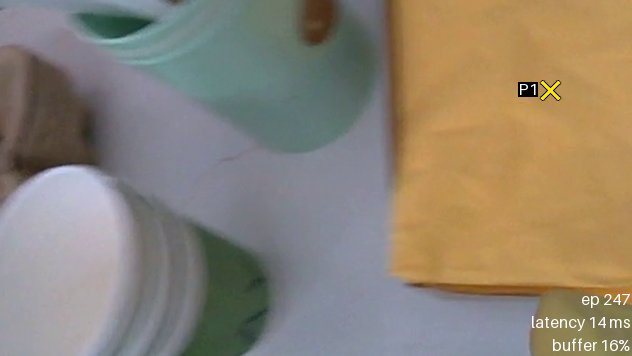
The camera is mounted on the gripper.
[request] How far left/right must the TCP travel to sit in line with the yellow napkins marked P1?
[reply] right: 5.2 inches
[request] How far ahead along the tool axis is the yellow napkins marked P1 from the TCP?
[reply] 6.2 inches
